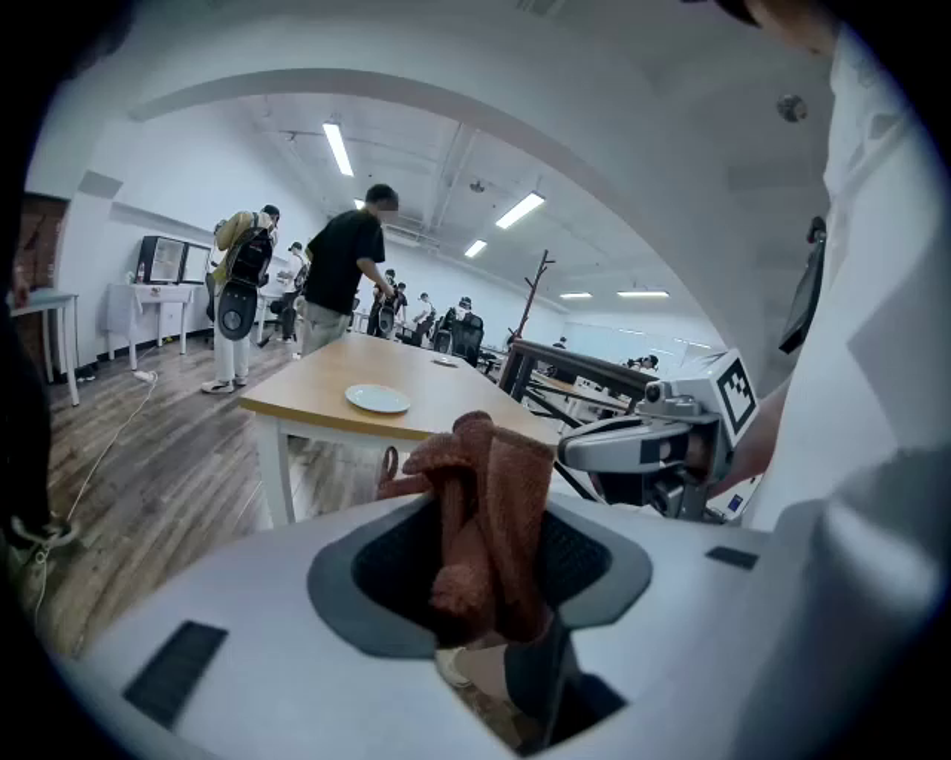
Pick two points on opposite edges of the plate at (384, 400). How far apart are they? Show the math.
Physical span ~ 14.4 cm
Edges: (345, 393), (409, 404)
Span in pixels = sqrt((409 - 345)**2 + (404 - 393)**2) = 65 px
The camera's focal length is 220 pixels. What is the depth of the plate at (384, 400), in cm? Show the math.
Depth = focal length * physical span / span in pixels = 220 * 14.4 / 65 = 48.7 cm
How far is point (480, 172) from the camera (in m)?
2.591
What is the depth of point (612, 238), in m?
2.986
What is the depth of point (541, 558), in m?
0.076
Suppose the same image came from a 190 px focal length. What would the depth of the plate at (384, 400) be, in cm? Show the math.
Depth = focal length * physical span / span in pixels = 190 * 14.4 / 65 = 42.1 cm
